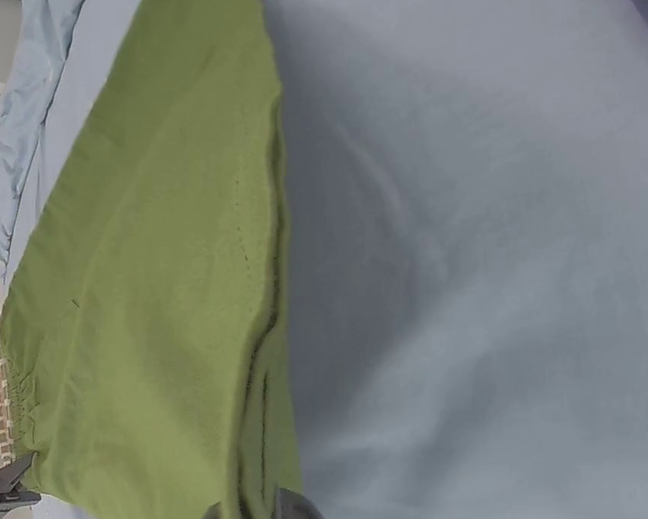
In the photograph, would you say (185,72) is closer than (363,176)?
No

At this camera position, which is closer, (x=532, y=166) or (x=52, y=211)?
(x=532, y=166)

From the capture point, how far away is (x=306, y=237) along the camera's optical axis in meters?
0.144

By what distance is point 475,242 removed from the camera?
0.104m

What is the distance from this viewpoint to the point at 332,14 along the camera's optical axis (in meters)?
0.138

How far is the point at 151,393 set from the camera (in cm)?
17.5

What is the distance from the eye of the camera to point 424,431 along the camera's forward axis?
110 millimetres

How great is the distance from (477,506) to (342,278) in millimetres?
81

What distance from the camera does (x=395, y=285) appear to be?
12.0 centimetres

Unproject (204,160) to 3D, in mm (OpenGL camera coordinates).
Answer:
(-51, 44, -166)

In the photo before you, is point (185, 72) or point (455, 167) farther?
point (185, 72)

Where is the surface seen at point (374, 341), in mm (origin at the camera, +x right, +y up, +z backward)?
(16, -25, -123)

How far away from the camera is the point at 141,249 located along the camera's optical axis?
0.645ft

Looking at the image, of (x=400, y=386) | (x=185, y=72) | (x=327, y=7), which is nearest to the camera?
(x=400, y=386)

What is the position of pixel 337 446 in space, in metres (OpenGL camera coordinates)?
(0.006, -0.065, -0.131)

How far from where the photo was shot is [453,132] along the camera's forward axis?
108 millimetres

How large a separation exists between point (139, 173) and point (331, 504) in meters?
0.192

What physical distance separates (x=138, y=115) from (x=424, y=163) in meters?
0.175

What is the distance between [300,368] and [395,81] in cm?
10.3

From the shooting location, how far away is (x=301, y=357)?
144mm

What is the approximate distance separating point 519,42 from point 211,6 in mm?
138

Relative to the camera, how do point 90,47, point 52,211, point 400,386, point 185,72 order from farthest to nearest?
point 90,47, point 52,211, point 185,72, point 400,386

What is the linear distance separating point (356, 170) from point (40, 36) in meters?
0.597
